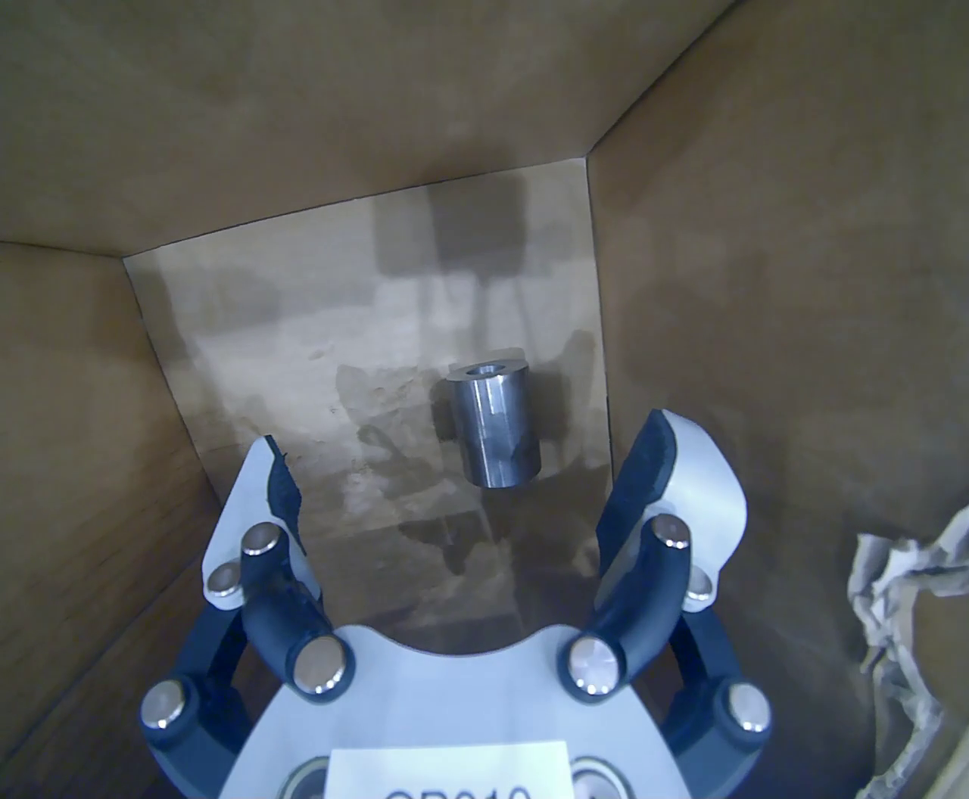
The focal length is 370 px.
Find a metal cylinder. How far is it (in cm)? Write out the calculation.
Location: (491, 425)
Opposite edges: (485, 361), (507, 487)
Size in pixels = √((507 - 485)² + (487 - 361)²) = 128 px
Actual size ≈ 5.9 cm
Depth = focal length × actual size / size in pixels = 370 × 5.9 / 128 = 17.1 cm
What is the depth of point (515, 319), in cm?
18.3
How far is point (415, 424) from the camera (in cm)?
19.3
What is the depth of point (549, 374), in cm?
19.1
